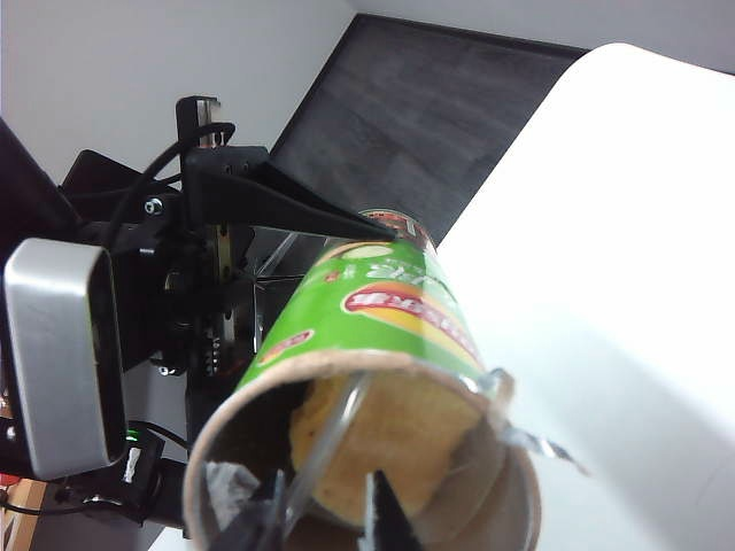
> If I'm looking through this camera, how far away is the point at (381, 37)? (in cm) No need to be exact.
305 cm.
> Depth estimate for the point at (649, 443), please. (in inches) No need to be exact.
13 in.
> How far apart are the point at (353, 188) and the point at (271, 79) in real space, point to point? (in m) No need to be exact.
1.00 m.
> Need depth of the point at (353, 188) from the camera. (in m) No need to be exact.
2.50 m.
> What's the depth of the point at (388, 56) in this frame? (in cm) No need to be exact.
285 cm.
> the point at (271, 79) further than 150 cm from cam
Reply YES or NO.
YES.
